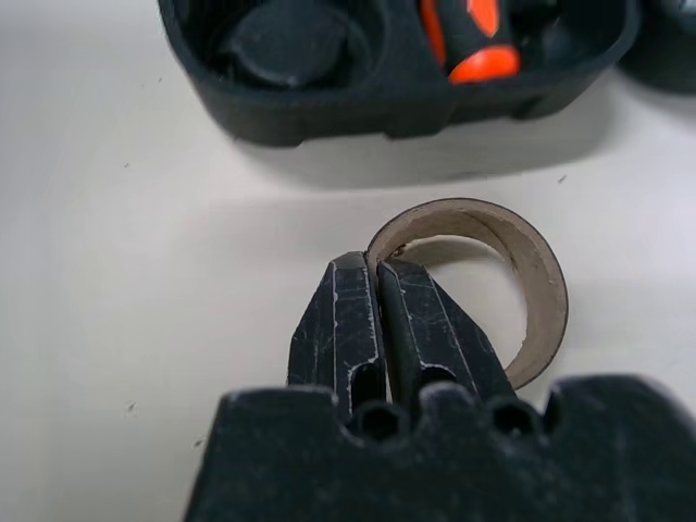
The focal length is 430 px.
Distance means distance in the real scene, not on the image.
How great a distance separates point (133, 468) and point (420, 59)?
0.427 ft

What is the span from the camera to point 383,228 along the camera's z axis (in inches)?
4.77

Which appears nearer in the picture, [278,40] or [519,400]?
[519,400]

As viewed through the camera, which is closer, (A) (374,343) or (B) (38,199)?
(A) (374,343)

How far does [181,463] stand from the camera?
0.334 ft

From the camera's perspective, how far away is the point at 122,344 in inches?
4.32

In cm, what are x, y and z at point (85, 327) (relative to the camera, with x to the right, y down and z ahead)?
(-6.8, 1.8, 11.0)

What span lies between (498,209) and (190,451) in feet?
0.332

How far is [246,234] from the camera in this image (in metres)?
0.120

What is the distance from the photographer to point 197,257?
0.117 meters

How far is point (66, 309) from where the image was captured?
11.1 centimetres

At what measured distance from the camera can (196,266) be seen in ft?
0.382

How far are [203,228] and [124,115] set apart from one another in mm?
46

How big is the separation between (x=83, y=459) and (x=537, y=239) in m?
0.129

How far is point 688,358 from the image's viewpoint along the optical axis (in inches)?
4.68

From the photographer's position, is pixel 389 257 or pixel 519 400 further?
pixel 389 257

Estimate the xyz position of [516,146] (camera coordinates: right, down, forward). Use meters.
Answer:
(0.054, -0.036, 0.134)

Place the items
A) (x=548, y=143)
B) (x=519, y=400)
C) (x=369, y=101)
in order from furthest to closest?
(x=548, y=143), (x=369, y=101), (x=519, y=400)

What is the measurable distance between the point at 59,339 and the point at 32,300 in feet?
0.044

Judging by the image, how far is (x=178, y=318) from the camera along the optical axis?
11.2 cm

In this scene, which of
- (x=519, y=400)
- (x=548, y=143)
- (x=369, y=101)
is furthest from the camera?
(x=548, y=143)

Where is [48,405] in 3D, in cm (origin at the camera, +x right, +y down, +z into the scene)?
(-7.3, 3.6, 10.4)

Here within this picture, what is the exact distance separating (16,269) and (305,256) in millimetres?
78
